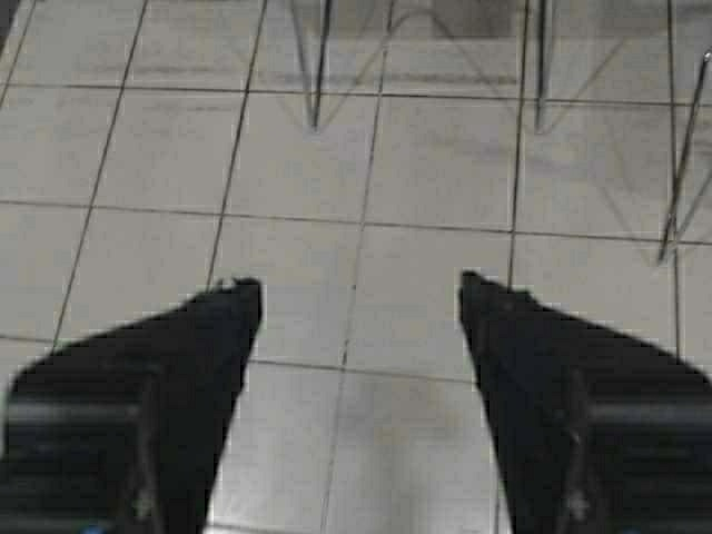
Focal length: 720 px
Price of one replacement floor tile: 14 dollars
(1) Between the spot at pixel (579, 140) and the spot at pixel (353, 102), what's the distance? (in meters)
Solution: 0.45 meters
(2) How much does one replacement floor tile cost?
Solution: One replacement floor tile costs 14 dollars.
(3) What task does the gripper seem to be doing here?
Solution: No clear task is under way, as the open gripper is just pointed at the floor with nothing between its fingers.
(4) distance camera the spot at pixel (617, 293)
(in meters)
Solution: 1.32 meters
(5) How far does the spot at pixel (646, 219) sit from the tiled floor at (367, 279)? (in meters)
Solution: 0.53 meters
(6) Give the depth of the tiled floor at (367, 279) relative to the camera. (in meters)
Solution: 1.35 meters
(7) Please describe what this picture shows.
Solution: Two dark gripper fingers are spread apart above a pale tiled floor, with thin shiny metal legs standing near the top of the view.
